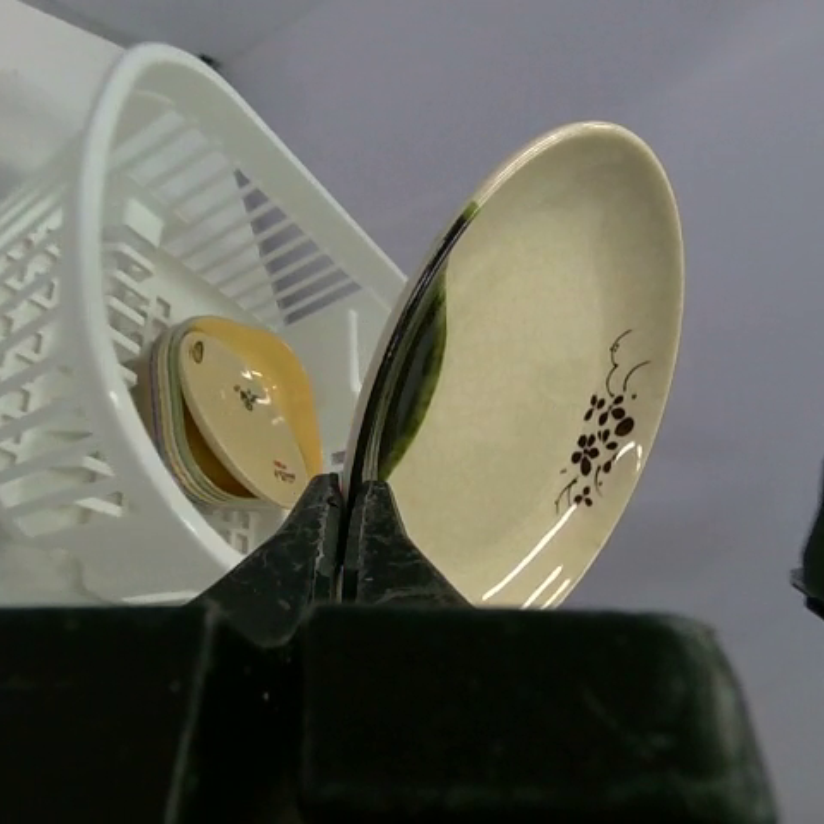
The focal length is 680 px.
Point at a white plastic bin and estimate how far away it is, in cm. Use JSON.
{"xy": [175, 213], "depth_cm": 51.0}
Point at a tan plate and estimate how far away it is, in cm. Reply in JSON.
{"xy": [244, 428], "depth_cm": 51.4}
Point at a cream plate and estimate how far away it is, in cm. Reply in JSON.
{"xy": [515, 393], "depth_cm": 18.9}
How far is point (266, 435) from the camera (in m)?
0.54
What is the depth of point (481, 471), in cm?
19.0
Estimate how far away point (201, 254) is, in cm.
55.1
